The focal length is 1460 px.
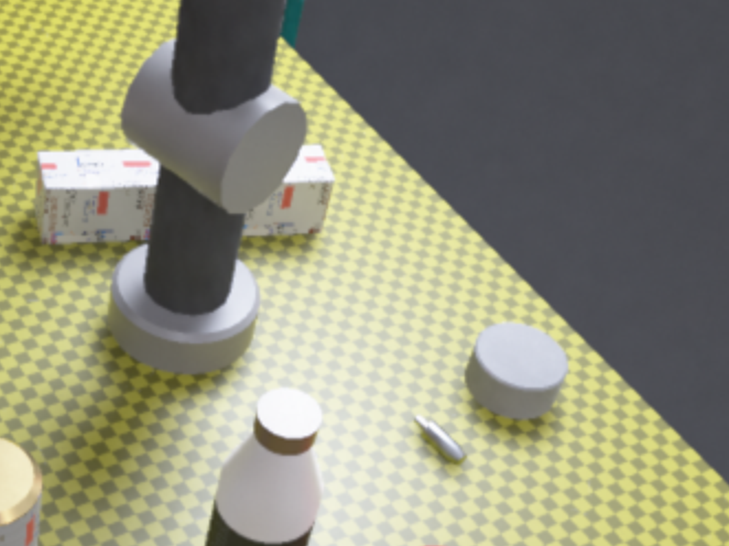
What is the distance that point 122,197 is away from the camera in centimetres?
94.4

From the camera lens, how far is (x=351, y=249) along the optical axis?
1.013 metres

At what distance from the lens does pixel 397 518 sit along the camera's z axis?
2.764ft

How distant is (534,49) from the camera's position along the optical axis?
2.550 m

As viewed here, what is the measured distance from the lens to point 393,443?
0.886m

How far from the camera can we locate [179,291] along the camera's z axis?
868 mm

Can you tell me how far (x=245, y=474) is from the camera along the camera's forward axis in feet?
2.217

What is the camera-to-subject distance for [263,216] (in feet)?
3.257

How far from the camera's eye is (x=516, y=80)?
246.6cm
